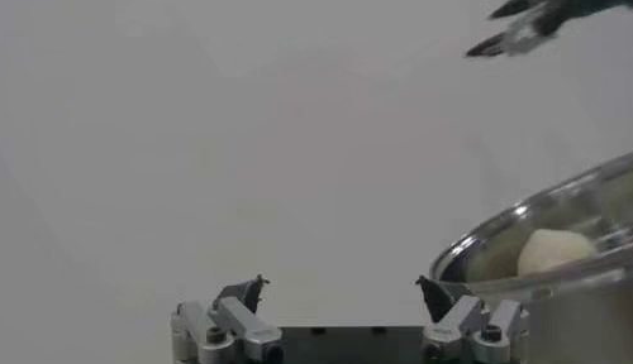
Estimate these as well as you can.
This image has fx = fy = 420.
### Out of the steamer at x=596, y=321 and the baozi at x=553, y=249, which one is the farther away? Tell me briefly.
The baozi lies farther out.

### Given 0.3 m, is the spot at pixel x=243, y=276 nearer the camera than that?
Nope

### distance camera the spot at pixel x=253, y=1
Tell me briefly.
That's 0.672 m.

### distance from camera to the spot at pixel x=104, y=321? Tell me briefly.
I'd say 0.550 m.

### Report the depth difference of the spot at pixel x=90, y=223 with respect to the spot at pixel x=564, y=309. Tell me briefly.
The spot at pixel x=90, y=223 sits 0.329 m further back.

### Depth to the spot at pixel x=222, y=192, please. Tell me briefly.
It's 0.606 m away.

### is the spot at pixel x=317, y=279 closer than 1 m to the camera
Yep

